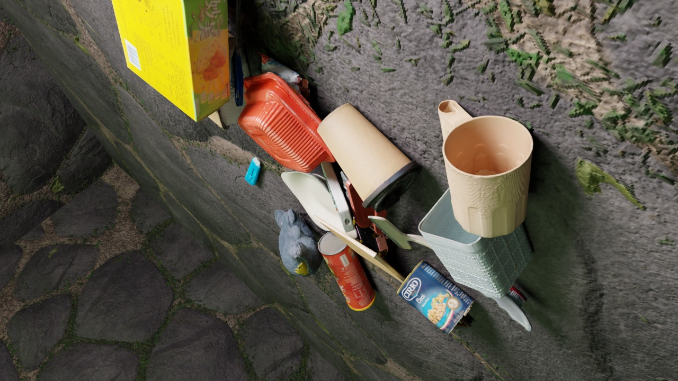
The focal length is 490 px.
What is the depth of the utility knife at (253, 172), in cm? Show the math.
Opposite edges: (258, 158), (249, 183)
Real span parallel to the image plane ≈ 6.4 cm
Apparent span = √((258 - 249)² + (183 - 158)²) = 27 px
Depth = focal length × real span / apparent span = 490 × 6.4 / 27 = 116.1 cm
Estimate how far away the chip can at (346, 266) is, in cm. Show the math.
Opposite edges: (326, 232), (367, 309)
Real span parallel to the image plane ≈ 19.6 cm
Apparent span = √((367 - 326)² + (309 - 232)²) = 87 px
Depth = focal length × real span / apparent span = 490 × 19.6 / 87 = 110.4 cm
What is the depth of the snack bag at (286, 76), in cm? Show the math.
Opposite edges: (261, 61), (309, 90)
Real span parallel to the image plane ≈ 8.4 cm
Apparent span = √((309 - 261)² + (90 - 61)²) = 56 px
Depth = focal length × real span / apparent span = 490 × 8.4 / 56 = 73.5 cm
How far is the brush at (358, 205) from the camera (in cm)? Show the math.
Opposite edges: (340, 173), (386, 214)
Real span parallel to the image plane ≈ 9.8 cm
Apparent span = √((386 - 340)² + (214 - 173)²) = 62 px
Depth = focal length × real span / apparent span = 490 × 9.8 / 62 = 77.5 cm
